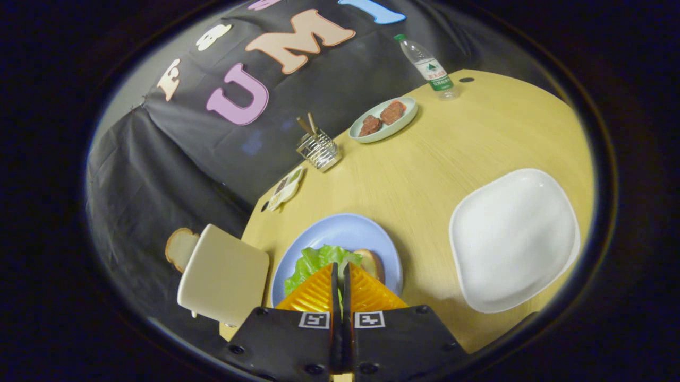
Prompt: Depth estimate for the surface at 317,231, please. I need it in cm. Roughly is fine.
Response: 28

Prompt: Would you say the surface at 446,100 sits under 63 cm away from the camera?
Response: yes

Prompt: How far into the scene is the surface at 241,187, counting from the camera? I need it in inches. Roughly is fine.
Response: 35

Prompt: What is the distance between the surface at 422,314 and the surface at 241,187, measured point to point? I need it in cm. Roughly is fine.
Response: 106

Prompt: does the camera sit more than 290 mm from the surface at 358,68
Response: yes

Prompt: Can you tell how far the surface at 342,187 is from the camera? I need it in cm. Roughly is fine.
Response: 37

